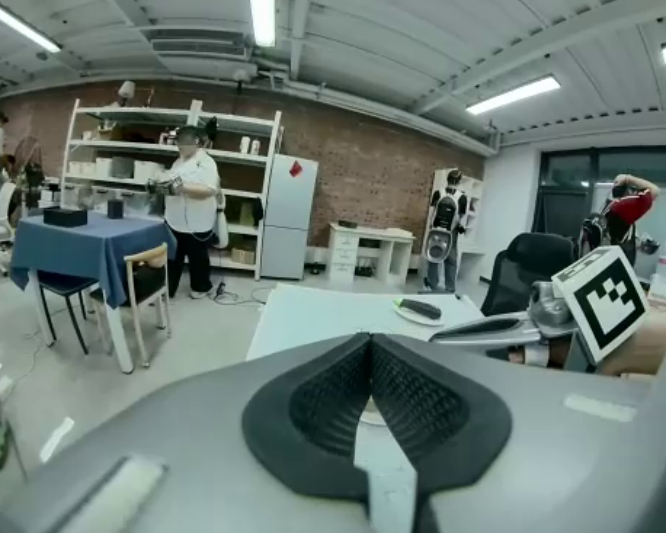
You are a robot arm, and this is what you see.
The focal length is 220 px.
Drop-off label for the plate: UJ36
Camera distance of the spot at pixel <390, 228>, in m? A rough figure will do.
Answer:
3.4 m
Tell me how far into the scene the spot at <419, 310> sits, measured from the camera. [m] A rough figure will do.
Answer:
0.7 m
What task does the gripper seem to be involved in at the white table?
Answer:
It seems to be handling items on the white table, perhaps picking up or placing something on a plate.
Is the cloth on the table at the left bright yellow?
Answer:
No, it's blue.
Straight-line distance, the spot at pixel <480, 177> to the spot at <419, 310>, in m? A rough figure will do.
Answer:
4.2 m
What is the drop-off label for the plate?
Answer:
UJ36
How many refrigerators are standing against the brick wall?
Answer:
There is one refrigerator.
